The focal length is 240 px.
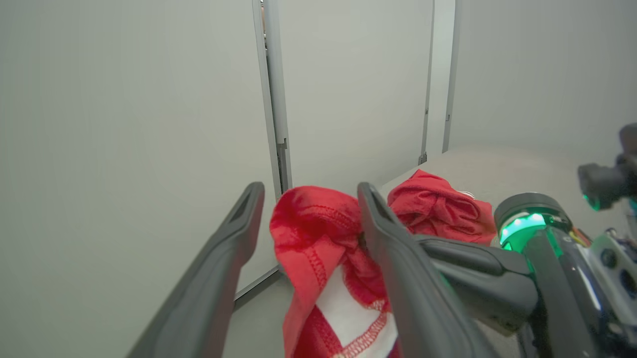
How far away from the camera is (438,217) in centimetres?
41.6

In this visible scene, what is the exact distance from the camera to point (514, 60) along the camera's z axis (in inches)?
39.41

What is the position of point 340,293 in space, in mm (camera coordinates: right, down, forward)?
(11, 62, 123)

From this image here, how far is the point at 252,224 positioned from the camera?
8.6 cm

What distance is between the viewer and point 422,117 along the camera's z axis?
1402 mm

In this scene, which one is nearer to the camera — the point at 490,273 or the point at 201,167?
the point at 490,273

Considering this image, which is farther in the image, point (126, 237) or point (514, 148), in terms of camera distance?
point (514, 148)

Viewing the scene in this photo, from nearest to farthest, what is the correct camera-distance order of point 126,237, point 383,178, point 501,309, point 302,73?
1. point 501,309
2. point 126,237
3. point 302,73
4. point 383,178

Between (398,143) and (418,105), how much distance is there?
267mm

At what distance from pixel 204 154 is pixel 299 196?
0.524 m

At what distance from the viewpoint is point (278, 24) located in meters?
0.652

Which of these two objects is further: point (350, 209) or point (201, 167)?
point (201, 167)

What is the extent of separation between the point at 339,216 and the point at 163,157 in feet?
1.725

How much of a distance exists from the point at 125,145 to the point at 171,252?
0.876 ft

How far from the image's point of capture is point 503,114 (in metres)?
1.102

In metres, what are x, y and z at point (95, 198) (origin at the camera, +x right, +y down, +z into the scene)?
(-0.424, 0.050, 0.448)

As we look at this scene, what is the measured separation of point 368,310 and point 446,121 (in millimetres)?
1458

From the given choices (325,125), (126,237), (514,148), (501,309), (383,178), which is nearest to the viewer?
(501,309)

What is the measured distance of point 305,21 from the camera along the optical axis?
0.708 meters

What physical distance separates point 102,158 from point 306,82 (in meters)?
0.550

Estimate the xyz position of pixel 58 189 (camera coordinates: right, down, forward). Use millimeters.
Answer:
(-456, 32, 406)

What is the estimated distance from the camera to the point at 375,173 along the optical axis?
1.183 metres

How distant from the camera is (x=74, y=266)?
0.440 metres
